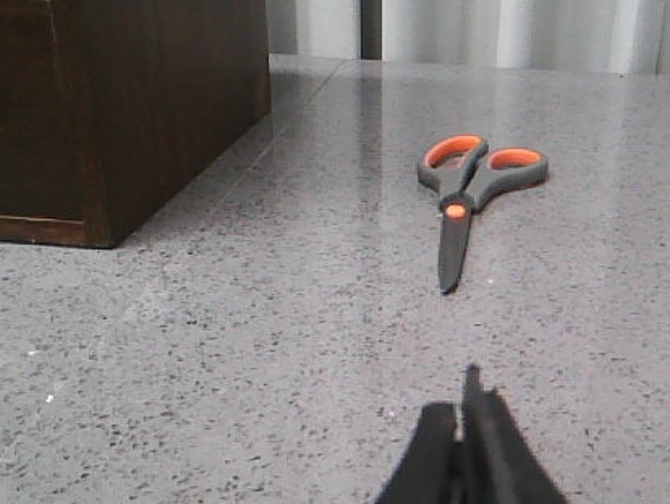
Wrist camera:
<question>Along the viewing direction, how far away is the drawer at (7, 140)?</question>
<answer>The drawer at (7, 140) lies at roughly 35.1 centimeters from the camera.</answer>
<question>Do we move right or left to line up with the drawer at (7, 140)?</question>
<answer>Horizontally, the drawer at (7, 140) is offset from the gripper to the left.</answer>
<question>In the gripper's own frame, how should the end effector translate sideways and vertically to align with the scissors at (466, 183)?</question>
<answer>To center the scissors at (466, 183) on the tool axis, the gripper moves 0.2 centimeters right and 6.2 centimeters down.</answer>
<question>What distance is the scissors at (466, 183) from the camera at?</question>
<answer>Looking through the camera, the scissors at (466, 183) are about 46.9 centimeters away.</answer>
